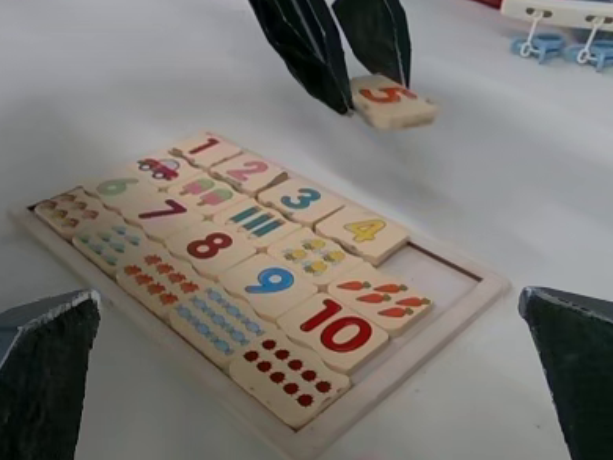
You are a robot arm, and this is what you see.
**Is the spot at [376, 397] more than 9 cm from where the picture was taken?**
yes

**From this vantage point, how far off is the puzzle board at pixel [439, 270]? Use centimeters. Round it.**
Looks like 27 cm.

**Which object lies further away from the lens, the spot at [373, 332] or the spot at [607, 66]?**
The spot at [607, 66], it's more distant.

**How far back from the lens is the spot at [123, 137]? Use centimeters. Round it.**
36 cm.

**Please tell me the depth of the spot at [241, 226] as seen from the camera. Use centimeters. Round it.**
Its depth is about 28 cm.

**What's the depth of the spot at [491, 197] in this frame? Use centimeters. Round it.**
Roughly 32 cm.

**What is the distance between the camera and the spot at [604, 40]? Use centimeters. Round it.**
48 cm.

